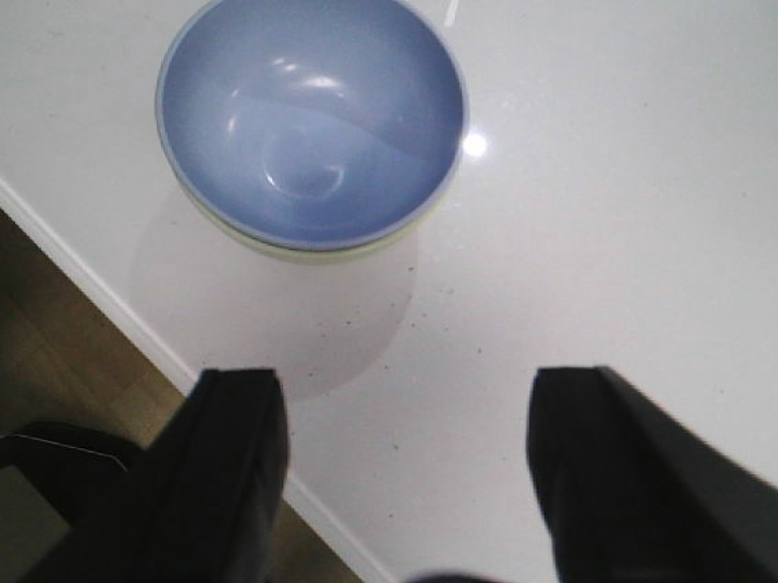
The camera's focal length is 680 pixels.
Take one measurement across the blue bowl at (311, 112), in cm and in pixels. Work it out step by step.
Real size ≈ 13.5 cm
Edge pixels: (157, 112), (463, 112)
Size in the image = 463 − 157 = 306 px
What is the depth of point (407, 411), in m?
0.322
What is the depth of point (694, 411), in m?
0.334
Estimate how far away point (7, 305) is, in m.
1.196
